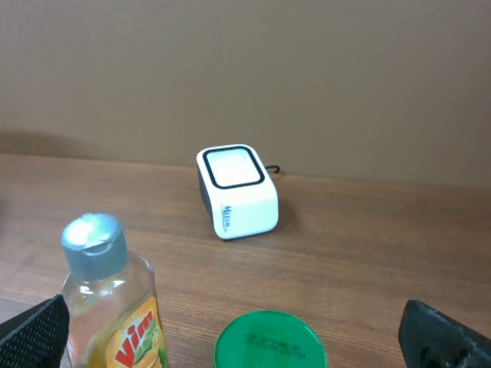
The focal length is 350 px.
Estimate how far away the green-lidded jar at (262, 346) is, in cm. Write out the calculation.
Physical size ≈ 6.4 cm
Opposite edges: (215, 346), (322, 346)
Apparent size = 322 - 215 = 107 px
Depth = focal length * physical size / apparent size = 350 * 6.4 / 107 = 20.9 cm
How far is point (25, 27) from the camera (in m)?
0.645
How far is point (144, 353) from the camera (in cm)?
20.8
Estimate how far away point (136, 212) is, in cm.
52.6
